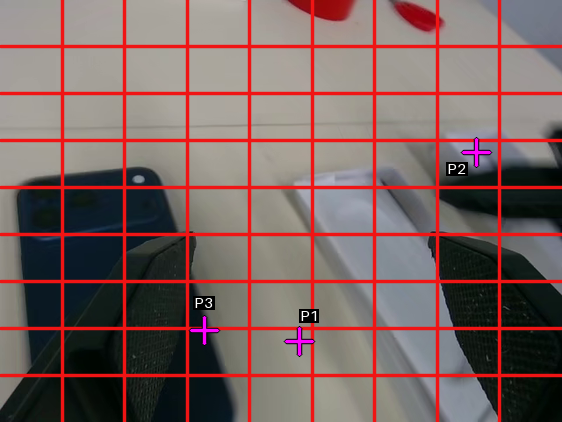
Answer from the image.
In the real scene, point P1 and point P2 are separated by 12.0 inches, point to point.
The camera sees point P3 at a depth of 6.9 inches.
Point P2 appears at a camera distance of 14.7 inches.
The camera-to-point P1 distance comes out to 7.6 inches.
